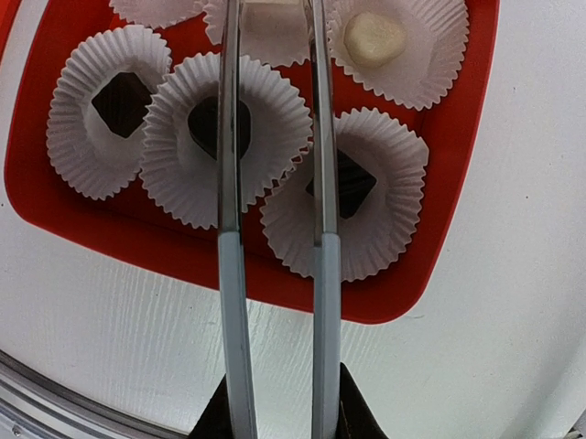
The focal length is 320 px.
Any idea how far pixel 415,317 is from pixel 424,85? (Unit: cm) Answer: 13.7
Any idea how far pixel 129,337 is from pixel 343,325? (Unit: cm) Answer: 13.5
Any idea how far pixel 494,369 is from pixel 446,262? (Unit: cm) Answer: 12.3
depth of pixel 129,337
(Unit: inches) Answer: 6.9
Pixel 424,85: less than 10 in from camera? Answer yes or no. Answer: yes
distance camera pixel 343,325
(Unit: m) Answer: 0.179
